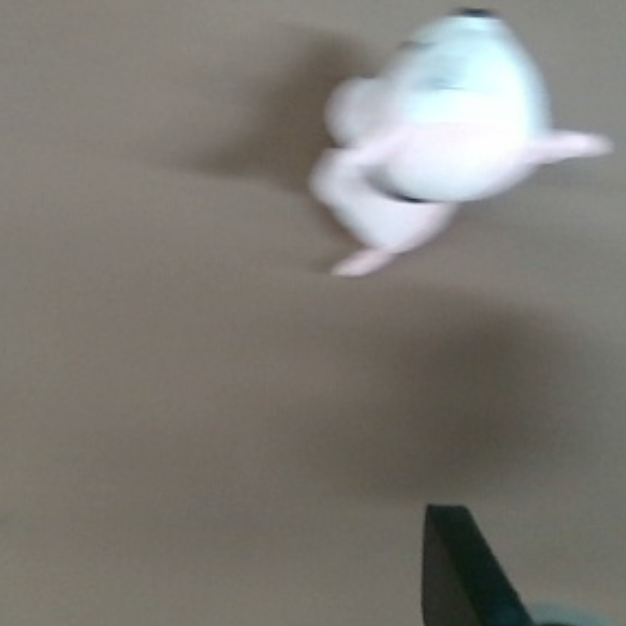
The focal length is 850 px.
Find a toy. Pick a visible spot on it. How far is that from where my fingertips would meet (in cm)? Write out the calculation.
Where the fingertips would meet: at (174, 553), depth ≈ 16.4 cm
Toy: at (435, 136), depth ≈ 47.5 cm
Forward = object depth - fingertip depth = 47.5 - 16.4 = 31.1 cm
Right of the fingertips ≈ 12.7 cm
Down from the fingertips ≈ -11.7 cm
Distance = √(forward² + right² + down²) = √(31.1² + 12.7² + (-11.7)²) = 35.6 cm
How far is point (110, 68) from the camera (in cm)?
58.7
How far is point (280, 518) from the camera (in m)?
0.65
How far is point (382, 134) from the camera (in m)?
0.48
